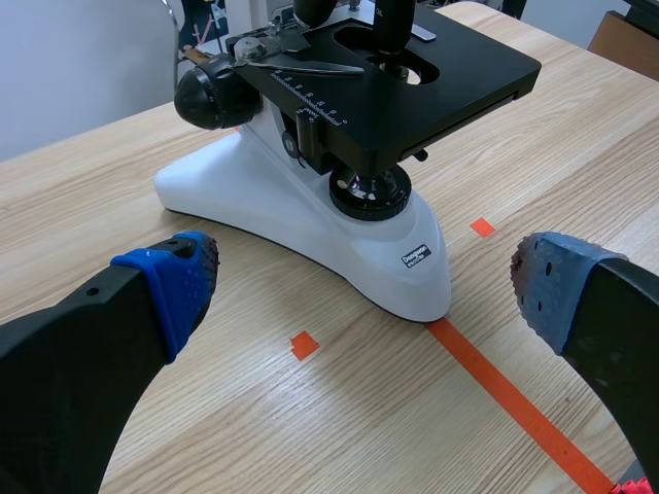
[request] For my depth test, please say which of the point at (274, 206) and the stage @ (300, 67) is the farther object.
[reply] point at (274, 206)
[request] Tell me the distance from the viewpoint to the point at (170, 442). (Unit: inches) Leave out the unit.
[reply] 11.1
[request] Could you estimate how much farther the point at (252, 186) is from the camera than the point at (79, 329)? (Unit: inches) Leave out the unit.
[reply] 11.2
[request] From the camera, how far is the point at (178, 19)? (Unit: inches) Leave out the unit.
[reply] 50.2
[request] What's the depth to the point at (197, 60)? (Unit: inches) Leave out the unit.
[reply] 46.3
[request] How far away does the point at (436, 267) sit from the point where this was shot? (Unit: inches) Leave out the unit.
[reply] 12.3
